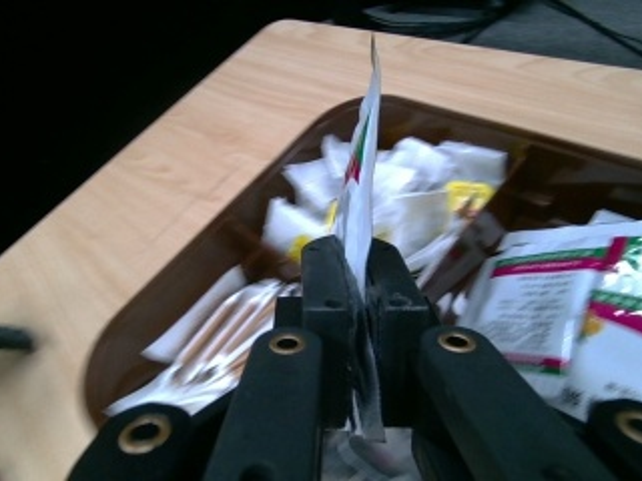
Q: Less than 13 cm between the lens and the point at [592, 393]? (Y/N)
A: N.
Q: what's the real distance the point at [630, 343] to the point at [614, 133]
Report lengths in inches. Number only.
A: 6.8
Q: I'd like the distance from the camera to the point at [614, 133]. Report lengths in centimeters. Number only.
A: 28.7
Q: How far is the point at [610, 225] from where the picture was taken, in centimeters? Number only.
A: 21.0
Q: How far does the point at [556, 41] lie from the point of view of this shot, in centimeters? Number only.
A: 142.6
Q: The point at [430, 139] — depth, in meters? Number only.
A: 0.276
